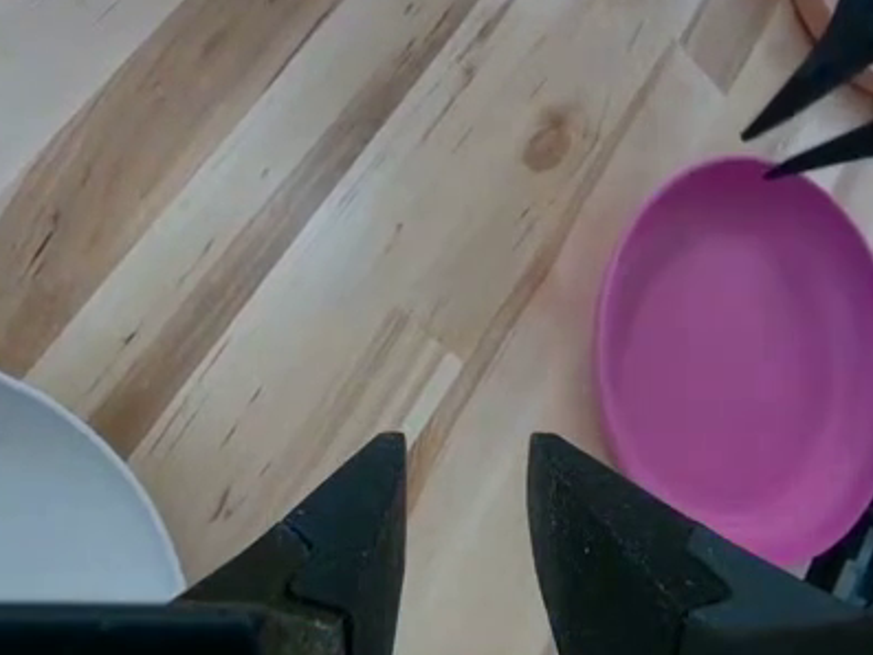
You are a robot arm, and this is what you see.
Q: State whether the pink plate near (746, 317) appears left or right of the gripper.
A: Right
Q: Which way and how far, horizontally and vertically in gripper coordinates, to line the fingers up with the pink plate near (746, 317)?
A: 16.3 centimetres right, then 5.8 centimetres down
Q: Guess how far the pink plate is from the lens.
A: About 36.8 centimetres
